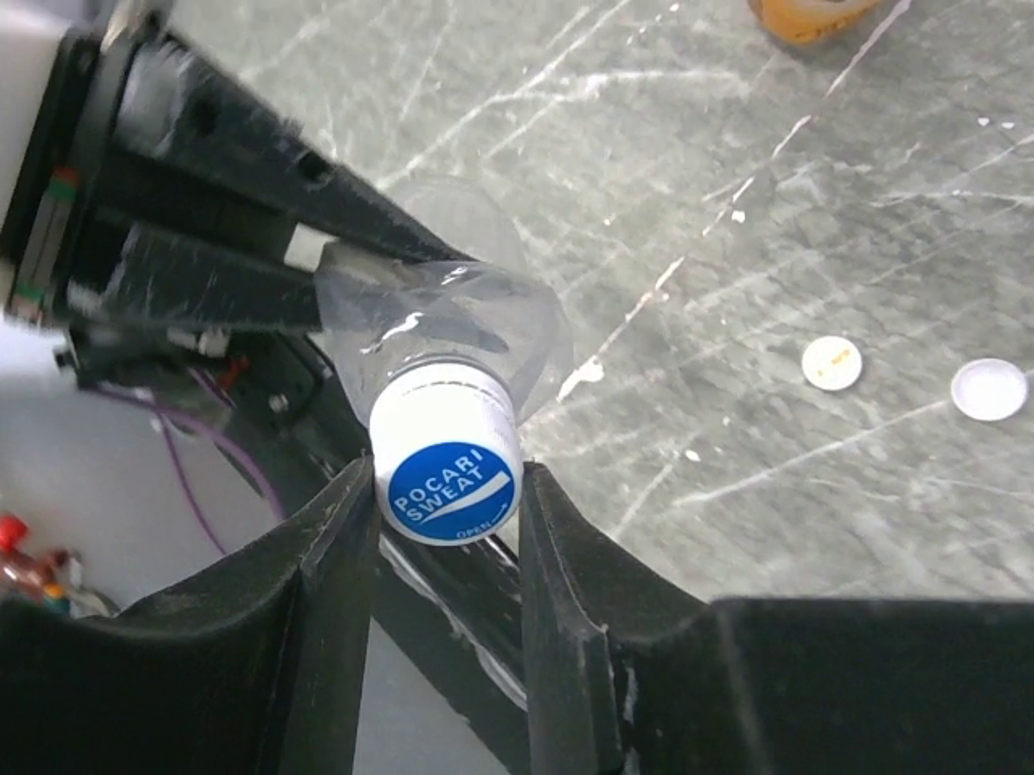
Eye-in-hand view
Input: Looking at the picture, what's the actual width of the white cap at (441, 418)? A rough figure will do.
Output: ~3 cm
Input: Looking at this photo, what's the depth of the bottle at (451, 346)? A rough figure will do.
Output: ~15 cm
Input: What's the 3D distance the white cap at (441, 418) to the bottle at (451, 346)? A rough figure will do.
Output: ~3 cm
